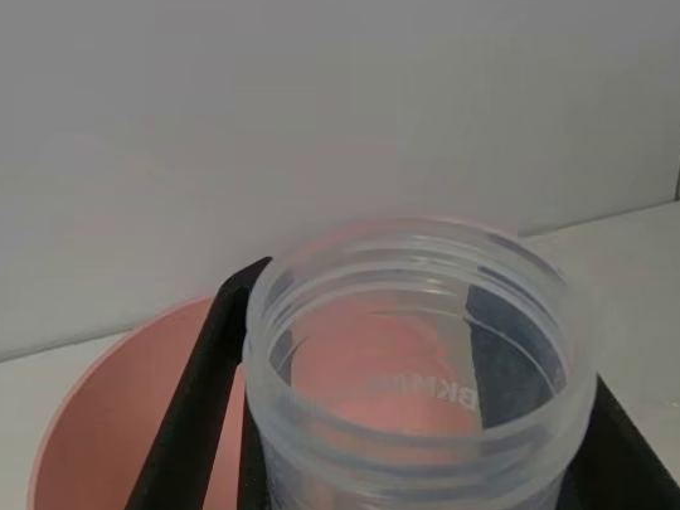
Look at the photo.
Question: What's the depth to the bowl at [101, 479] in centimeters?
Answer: 28.6 cm

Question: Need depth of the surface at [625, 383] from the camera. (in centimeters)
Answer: 34.1 cm

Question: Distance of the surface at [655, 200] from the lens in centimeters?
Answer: 40.7 cm

